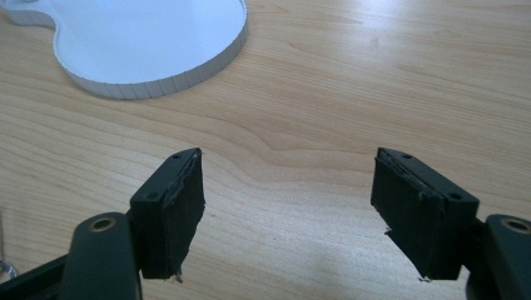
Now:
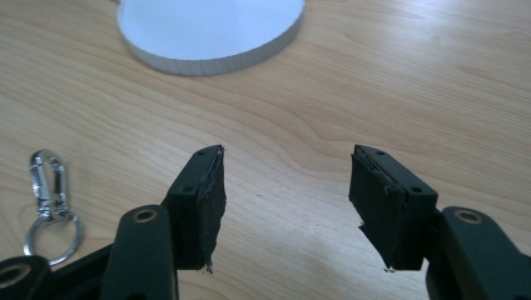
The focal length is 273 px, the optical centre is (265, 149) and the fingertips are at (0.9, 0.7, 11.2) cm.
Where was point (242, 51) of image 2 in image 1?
[187, 70]
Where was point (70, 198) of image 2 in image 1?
[4, 246]
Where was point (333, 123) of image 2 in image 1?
[283, 132]
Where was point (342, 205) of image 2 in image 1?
[297, 214]
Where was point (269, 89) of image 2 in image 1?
[218, 105]
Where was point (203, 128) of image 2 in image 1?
[151, 152]
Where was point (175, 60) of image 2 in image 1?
[118, 85]
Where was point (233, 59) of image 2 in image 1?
[179, 78]
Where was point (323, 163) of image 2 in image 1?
[276, 174]
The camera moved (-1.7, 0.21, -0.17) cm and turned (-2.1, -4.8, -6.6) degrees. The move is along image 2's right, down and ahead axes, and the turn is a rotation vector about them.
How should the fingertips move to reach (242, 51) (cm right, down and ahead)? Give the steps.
Same point in image 1: (187, 70)
Lens distortion: small
Without the rotation = (187, 70) rotated by (2.1, 4.8, 6.6) degrees = (220, 54)
Parallax in x = 220 - 242 = -22 px
Pixels from centre = 220 - 265 = -45 px
Depth = (focal length * move right - pixels from centre * move ahead) / parallax = (273 * (-1.7) - (-45) * (-0.17)) / (-22) = (-464.1 - 7.65) / (-22) = -471.75 / (-22) = 21.4 cm
Right of the camera = (x - centre x) * depth / focal length = (242 - 265) * 21.4 / 273 = -1.8 cm
Down from the camera = (y - centre y) * depth / focal length = (51 - 149) * 21.4 / 273 = -7.7 cm
Offset = (right, down, depth) - fingertips = (-1.8, -7.7, 21.4) - (0.9, 0.7, 11.2) = (-2.7, -8.4, 10.2) cm
If I closed now, would that point be between the fingertips? no
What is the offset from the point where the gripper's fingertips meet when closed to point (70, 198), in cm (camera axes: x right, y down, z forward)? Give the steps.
Same point in image 1: (4, 246)
Lens distortion: small
Without the rotation = (4, 246) rotated by (2.1, 4.8, 6.6) degrees = (39, 202)
Parallax in x = 39 - 70 = -31 px
Pixels from centre = 39 - 265 = -226 px
Depth = (focal length * move right - pixels from centre * move ahead) / parallax = (273 * (-1.7) - (-226) * (-0.17)) / (-31) = (-464.1 - 38.42) / (-31) = -502.52 / (-31) = 16.2 cm
Right of the camera: about -11.7 cm
Down from the camera: about 3.0 cm
Offset = (right, down, depth) - fingertips = (-11.7, 3.0, 16.2) - (0.9, 0.7, 11.2) = (-12.6, 2.3, 5.0) cm
If I closed now, would that point be between the fingertips? no
